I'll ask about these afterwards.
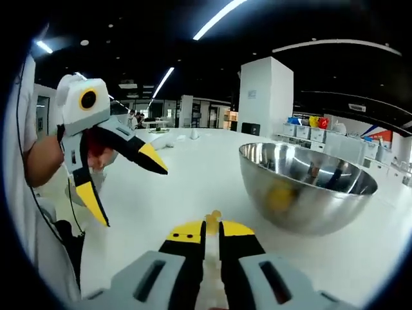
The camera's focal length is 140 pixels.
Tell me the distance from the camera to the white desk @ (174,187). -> Roughly 0.238 meters.
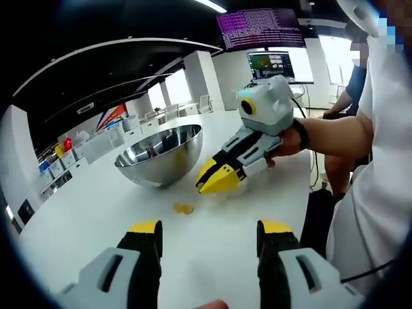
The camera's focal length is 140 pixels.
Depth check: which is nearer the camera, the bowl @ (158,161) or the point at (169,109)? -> It looks like the bowl @ (158,161) is nearer.
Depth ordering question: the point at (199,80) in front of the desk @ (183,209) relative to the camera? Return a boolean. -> false
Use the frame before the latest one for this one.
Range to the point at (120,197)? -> Its depth is about 0.177 meters.
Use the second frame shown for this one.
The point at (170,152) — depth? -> It's 0.191 meters away.
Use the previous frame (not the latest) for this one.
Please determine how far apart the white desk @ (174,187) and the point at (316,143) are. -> roughly 2.369 meters
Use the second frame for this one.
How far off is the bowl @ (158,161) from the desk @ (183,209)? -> Around 0.083 meters.
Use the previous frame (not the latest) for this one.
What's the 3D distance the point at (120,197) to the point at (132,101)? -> approx 6.959 meters
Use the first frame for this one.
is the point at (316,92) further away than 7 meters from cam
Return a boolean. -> false
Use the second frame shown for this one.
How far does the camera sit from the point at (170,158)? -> The point at (170,158) sits about 0.195 meters away.
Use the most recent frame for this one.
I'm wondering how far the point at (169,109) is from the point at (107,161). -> 2.281 meters
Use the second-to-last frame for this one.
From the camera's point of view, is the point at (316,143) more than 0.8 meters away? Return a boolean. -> true
